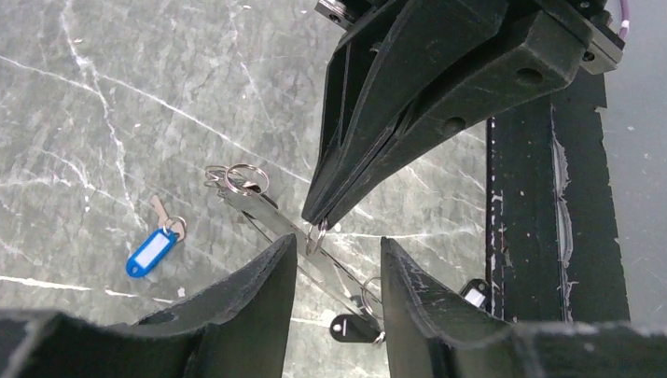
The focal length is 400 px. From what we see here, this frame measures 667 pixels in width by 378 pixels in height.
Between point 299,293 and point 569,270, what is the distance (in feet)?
0.77

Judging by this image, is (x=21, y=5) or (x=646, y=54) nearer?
(x=646, y=54)

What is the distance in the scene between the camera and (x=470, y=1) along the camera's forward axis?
0.10m

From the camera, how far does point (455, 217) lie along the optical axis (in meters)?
0.36

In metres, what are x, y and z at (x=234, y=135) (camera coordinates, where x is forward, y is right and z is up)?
(0.404, -0.097, 0.052)

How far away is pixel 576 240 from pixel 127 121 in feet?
1.46

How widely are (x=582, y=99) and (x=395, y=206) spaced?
0.24 m

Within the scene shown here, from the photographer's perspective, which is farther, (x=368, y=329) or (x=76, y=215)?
(x=76, y=215)

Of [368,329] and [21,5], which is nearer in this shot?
[368,329]

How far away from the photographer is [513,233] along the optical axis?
0.36 metres

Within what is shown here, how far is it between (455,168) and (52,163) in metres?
0.39

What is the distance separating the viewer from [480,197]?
37.2cm

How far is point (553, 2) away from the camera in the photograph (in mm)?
107

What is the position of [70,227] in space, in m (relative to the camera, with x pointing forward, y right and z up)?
(0.366, -0.233, -0.034)

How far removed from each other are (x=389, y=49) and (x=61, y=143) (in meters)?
0.40

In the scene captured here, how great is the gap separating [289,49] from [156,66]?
14.3 centimetres

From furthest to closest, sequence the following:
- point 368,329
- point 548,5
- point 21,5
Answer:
point 21,5 > point 368,329 > point 548,5

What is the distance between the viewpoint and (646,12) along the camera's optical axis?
46.7 centimetres

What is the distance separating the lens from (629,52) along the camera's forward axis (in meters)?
0.44

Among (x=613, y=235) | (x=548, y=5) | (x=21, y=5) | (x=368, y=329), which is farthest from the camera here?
(x=21, y=5)

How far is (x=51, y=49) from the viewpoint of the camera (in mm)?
453

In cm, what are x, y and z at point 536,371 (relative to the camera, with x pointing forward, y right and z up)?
(3.0, 1.6, -1.4)

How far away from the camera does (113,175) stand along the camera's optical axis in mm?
387
